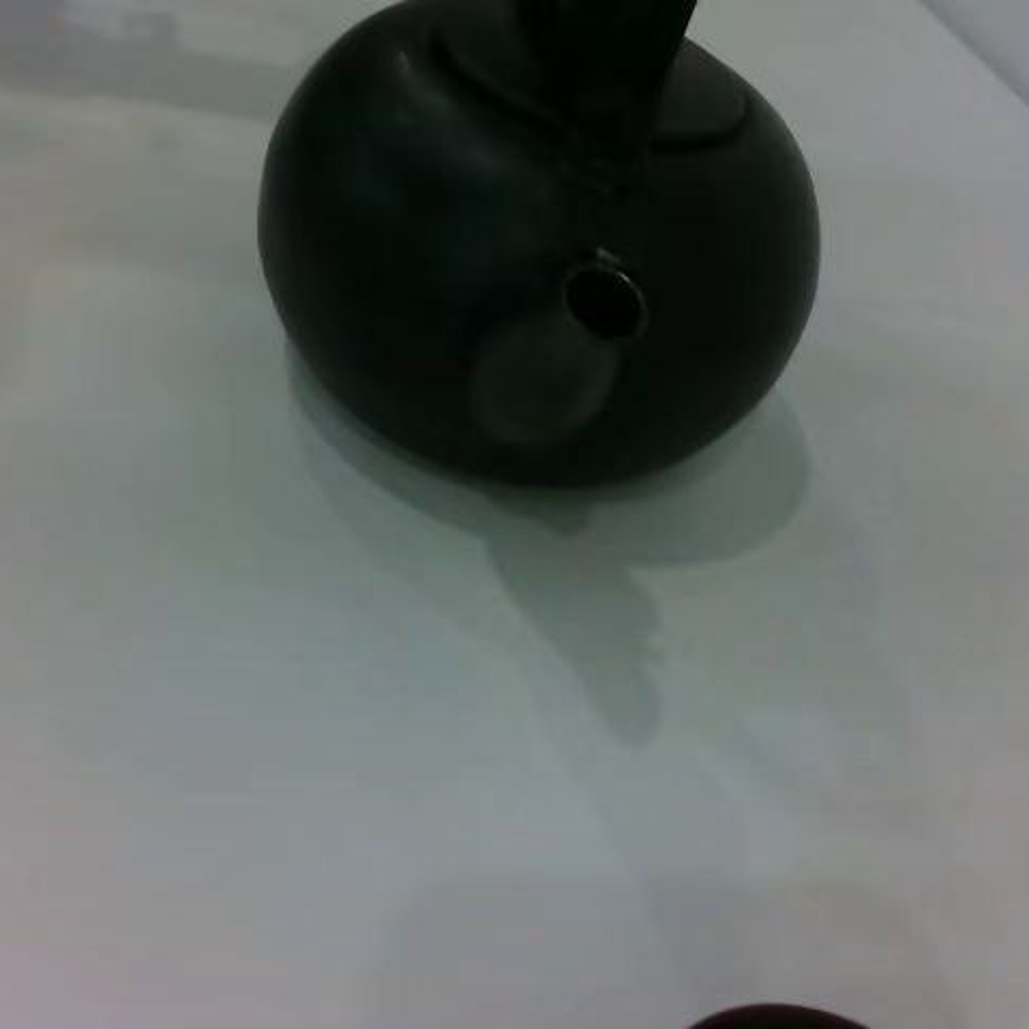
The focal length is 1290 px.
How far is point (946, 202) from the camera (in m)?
0.480
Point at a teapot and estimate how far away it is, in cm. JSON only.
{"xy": [419, 239], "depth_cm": 25.6}
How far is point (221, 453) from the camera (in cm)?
28.3
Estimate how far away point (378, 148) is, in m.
0.262
